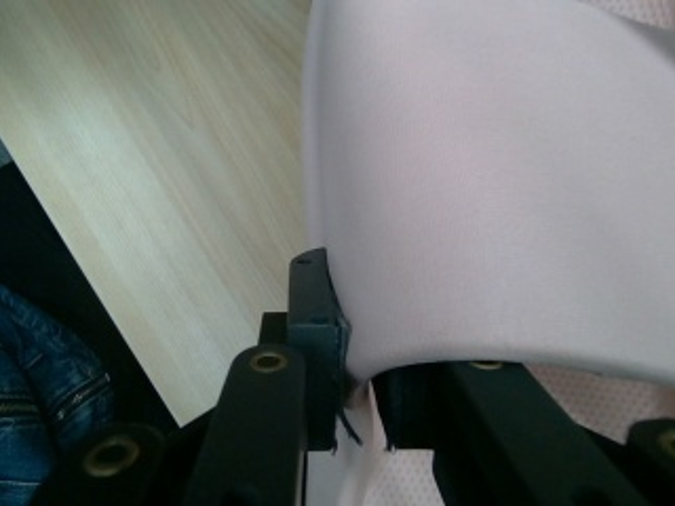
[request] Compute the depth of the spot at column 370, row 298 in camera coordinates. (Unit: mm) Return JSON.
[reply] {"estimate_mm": 86}
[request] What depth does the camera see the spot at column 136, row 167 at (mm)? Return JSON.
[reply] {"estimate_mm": 327}
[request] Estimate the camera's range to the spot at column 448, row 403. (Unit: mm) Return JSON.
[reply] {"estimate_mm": 72}
